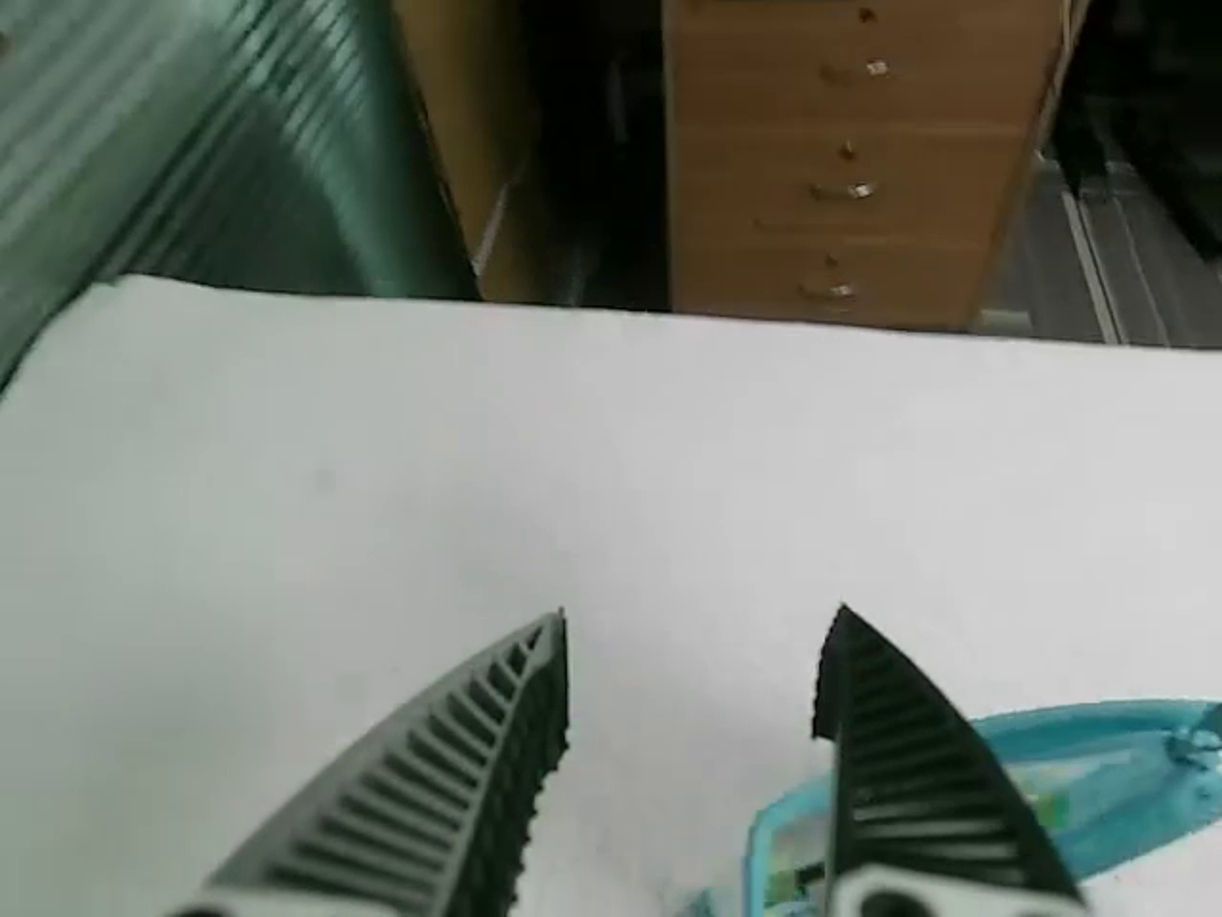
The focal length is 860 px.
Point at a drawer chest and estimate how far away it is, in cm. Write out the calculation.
Location: (850, 138)
Edge pixels: (669, 164), (1030, 164)
Span in pixels = 1030 - 669 = 361 px
Physical span ≈ 54.3 cm
Depth = focal length · physical span / span in pixels = 860 · 54.3 / 361 = 129.4 cm
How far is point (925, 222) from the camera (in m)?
1.397
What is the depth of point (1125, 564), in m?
0.440
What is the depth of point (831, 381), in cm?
53.4
